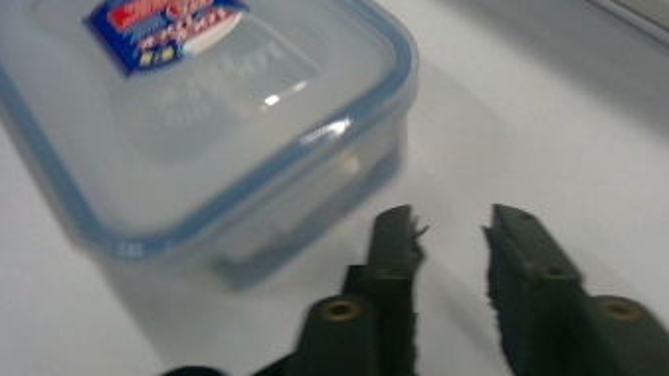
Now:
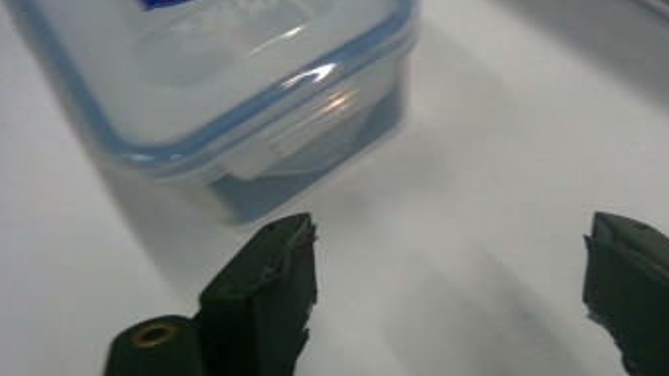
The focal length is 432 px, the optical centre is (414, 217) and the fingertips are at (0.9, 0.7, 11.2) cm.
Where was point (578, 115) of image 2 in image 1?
[579, 151]
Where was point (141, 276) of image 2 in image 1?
[136, 350]
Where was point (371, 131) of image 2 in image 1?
[370, 184]
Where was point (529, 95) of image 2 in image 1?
[527, 131]
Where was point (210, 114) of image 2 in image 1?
[202, 195]
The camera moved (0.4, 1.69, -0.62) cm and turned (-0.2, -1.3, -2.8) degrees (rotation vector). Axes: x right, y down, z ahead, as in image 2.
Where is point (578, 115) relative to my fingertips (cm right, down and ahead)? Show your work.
In image 1: (579, 151)
Lens distortion: small
Without the rotation = (579, 151) rotated by (0.2, 1.3, 2.8) degrees = (594, 157)
Parallax in y = 157 - 115 = 42 px
Pixels from centre = 157 - 217 = -60 px
Depth = (focal length * move down - pixels from centre * move ahead) / parallax = (432 * 1.69 - (-60) * (-0.62)) / 42 = (730.08 - 37.2) / 42 = 692.88 / 42 = 16.5 cm
Right of the camera = (x - centre x) * depth / focal length = (578 - 414) * 16.5 / 432 = 6.3 cm
Down from the camera = (y - centre y) * depth / focal length = (115 - 217) * 16.5 / 432 = -3.9 cm
Offset = (right, down, depth) - fingertips = (6.3, -3.9, 16.5) - (0.9, 0.7, 11.2) = (5.4, -4.6, 5.3) cm
Between the fingers? no
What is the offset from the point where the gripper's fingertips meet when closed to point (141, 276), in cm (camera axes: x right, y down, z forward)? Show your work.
In image 1: (136, 350)
Lens distortion: small
Without the rotation = (136, 350) rotated by (0.2, 1.3, 2.8) degrees = (144, 333)
Parallax in y = 333 - 276 = 57 px
Pixels from centre = 333 - 217 = 116 px
Depth = (focal length * move down - pixels from centre * move ahead) / parallax = (432 * 1.69 - 116 * (-0.62)) / 57 = (730.08 - (-71.92)) / 57 = 802 / 57 = 14.1 cm
Right of the camera = (x - centre x) * depth / focal length = (141 - 414) * 14.1 / 432 = -8.9 cm
Down from the camera = (y - centre y) * depth / focal length = (276 - 217) * 14.1 / 432 = 1.9 cm
Offset = (right, down, depth) - fingertips = (-8.9, 1.9, 14.1) - (0.9, 0.7, 11.2) = (-9.8, 1.2, 2.9) cm
Between the fingers? no
